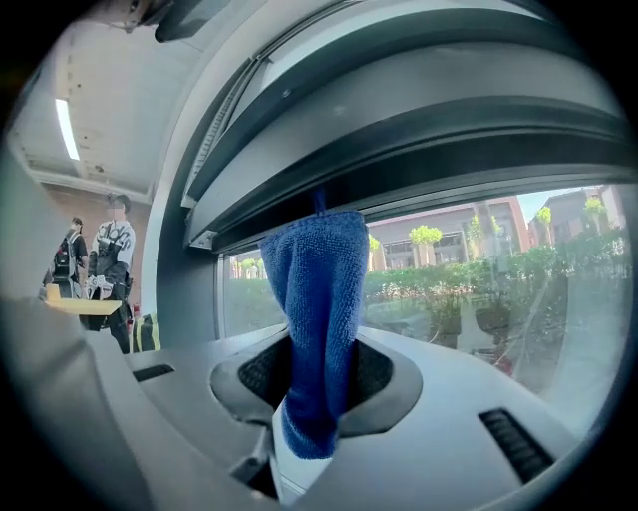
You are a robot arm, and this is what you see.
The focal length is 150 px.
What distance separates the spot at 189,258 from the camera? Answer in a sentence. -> From the viewpoint of this photo, the spot at 189,258 is 228 mm away.
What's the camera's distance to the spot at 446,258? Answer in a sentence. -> In camera coordinates, the spot at 446,258 has a depth of 110 mm.
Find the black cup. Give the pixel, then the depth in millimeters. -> I don't see any black cup in this image.
